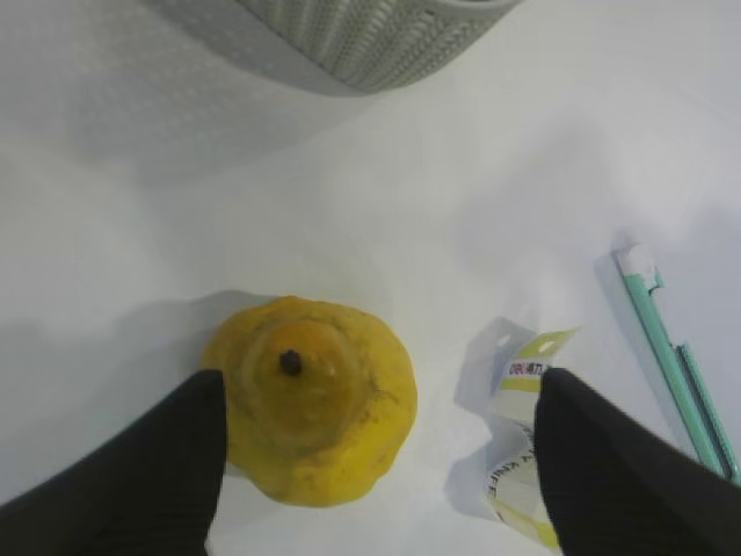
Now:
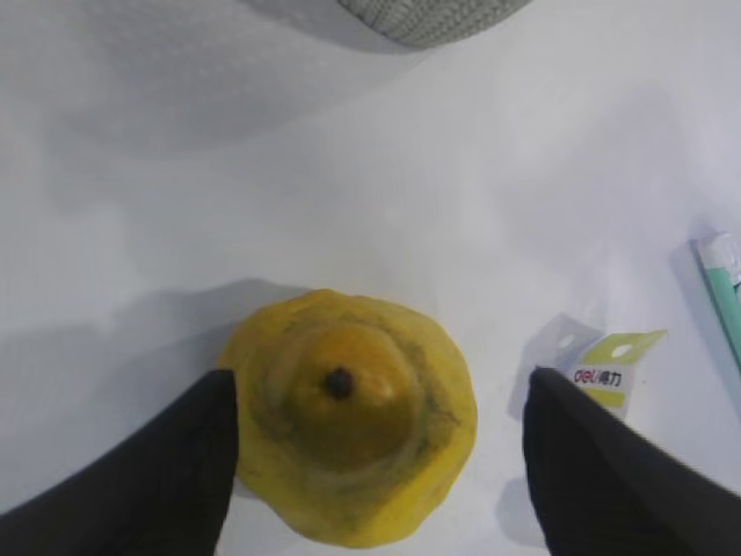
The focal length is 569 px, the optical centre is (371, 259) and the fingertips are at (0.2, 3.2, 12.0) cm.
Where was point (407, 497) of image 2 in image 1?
[354, 460]
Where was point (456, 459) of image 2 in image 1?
[396, 431]
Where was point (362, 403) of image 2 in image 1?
[310, 379]
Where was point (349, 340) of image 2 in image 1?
[301, 331]
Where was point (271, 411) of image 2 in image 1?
[243, 391]
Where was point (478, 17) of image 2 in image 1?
[423, 63]
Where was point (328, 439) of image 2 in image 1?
[286, 408]
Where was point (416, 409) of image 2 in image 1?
[354, 385]
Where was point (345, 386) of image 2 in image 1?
[295, 364]
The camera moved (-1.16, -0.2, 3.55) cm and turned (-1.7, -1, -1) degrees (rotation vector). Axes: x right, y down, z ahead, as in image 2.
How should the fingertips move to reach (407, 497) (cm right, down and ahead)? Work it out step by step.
Same point in image 1: (354, 460)
Lens distortion: small
Without the rotation = (354, 460) rotated by (1.7, 1, 1) degrees = (361, 441)
Parallax in y = 441 - 497 = -56 px
Pixels from centre = 441 - 259 = 182 px
Depth = (focal length * move down - pixels from centre * move ahead) / parallax = (569 * (-0.2) - 182 * 3.55) / (-56) = (-113.8 - 646.1) / (-56) = -759.9 / (-56) = 13.6 cm
Right of the camera = (x - centre x) * depth / focal length = (407 - 371) * 13.6 / 569 = 0.9 cm
Down from the camera = (y - centre y) * depth / focal length = (497 - 259) * 13.6 / 569 = 5.7 cm
Offset = (right, down, depth) - fingertips = (0.9, 5.7, 13.6) - (0.2, 3.2, 12.0) = (0.7, 2.5, 1.6) cm
If I closed now, would that point be between the fingertips? no
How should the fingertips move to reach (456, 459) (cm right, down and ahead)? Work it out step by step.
Same point in image 1: (396, 431)
Lens distortion: small
Without the rotation = (396, 431) rotated by (1.7, 1, 1) degrees = (403, 413)
Parallax in x = 403 - 456 = -53 px
Pixels from centre = 403 - 371 = 32 px
Depth = (focal length * move right - pixels from centre * move ahead) / parallax = (569 * (-1.16) - 32 * 3.55) / (-53) = (-660.04 - 113.6) / (-53) = -773.64 / (-53) = 14.6 cm
Right of the camera = (x - centre x) * depth / focal length = (456 - 371) * 14.6 / 569 = 2.2 cm
Down from the camera = (y - centre y) * depth / focal length = (459 - 259) * 14.6 / 569 = 5.1 cm
Offset = (right, down, depth) - fingertips = (2.2, 5.1, 14.6) - (0.2, 3.2, 12.0) = (2.0, 1.9, 2.6) cm
If I closed now, would that point be between the fingertips? no
